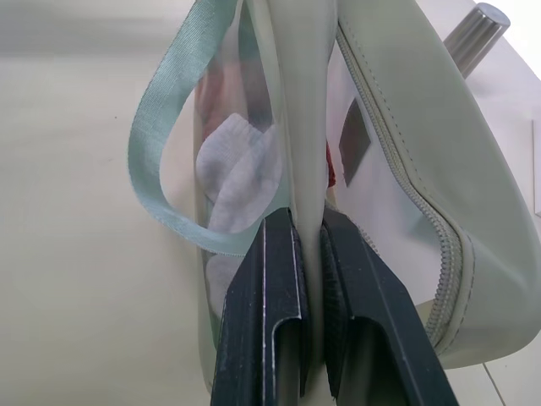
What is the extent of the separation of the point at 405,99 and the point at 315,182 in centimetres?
4.9

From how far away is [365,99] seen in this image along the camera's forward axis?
0.106 metres

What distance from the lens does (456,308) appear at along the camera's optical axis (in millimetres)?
78

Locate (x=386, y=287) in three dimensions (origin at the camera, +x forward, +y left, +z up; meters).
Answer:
(0.062, -0.022, -0.016)

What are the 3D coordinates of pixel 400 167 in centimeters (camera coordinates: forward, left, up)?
(9.8, -3.9, 1.0)

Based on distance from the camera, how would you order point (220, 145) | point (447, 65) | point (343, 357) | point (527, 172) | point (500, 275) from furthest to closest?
point (527, 172) → point (220, 145) → point (447, 65) → point (500, 275) → point (343, 357)

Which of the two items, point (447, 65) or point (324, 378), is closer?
point (324, 378)

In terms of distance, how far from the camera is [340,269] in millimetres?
64

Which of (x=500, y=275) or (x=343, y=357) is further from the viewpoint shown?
(x=500, y=275)

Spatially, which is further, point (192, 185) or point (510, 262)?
point (192, 185)

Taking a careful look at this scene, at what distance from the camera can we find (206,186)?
0.725 ft

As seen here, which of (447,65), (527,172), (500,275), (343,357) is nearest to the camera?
(343,357)

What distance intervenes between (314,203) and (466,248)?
0.132ft

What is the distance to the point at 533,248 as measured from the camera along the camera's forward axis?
0.292ft

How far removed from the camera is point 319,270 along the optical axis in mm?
72

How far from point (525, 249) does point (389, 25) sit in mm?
82

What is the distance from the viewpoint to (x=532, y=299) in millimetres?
82

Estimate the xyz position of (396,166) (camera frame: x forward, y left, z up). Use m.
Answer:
(0.098, -0.039, 0.011)

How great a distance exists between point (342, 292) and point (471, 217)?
0.054 meters

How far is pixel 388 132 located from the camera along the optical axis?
0.335ft

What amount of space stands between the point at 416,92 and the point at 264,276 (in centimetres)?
8.1

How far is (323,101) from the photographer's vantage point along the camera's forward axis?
9.2 centimetres

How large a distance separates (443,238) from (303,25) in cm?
7.0
